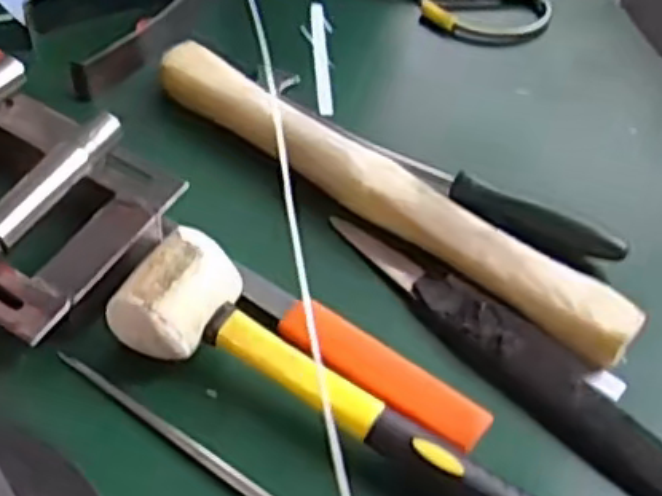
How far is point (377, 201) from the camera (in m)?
0.507
